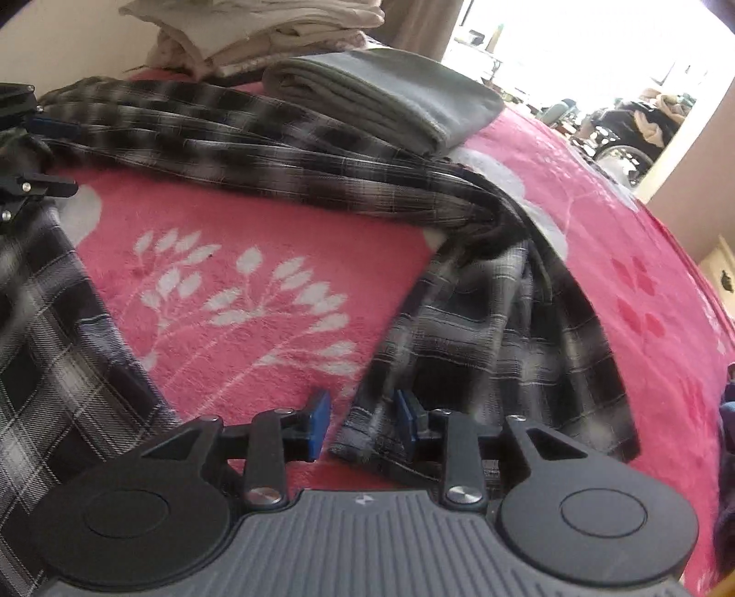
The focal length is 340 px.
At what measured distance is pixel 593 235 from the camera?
14.40 inches

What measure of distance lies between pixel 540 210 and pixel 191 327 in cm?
36.6

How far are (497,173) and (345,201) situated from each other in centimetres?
23.3

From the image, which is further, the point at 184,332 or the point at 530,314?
the point at 530,314

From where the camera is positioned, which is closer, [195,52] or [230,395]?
[230,395]

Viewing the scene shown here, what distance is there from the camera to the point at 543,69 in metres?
1.56

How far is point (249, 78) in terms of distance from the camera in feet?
1.13

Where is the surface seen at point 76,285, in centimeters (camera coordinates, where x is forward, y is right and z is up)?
(13.8, -16.4, 1.8)

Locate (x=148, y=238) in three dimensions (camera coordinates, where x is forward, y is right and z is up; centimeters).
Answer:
(18.2, -14.2, 5.1)

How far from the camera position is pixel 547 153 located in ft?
1.52

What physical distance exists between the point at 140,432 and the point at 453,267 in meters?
0.21

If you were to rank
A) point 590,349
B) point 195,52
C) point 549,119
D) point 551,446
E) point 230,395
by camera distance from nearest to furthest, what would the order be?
point 551,446, point 230,395, point 590,349, point 195,52, point 549,119

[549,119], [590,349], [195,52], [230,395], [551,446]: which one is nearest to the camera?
[551,446]

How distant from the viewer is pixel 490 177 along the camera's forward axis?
350mm

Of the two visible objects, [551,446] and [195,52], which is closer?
[551,446]

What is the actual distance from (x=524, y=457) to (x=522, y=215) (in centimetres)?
21.8

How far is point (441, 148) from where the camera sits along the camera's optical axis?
29.1 cm

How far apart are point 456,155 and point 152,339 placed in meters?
0.35

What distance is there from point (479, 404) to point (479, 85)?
428 millimetres

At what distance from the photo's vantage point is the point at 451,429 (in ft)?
0.28

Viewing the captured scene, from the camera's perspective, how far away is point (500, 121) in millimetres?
478

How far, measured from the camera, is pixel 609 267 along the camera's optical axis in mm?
337

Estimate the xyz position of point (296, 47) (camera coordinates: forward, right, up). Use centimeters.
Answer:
(36.4, -10.3, 38.4)
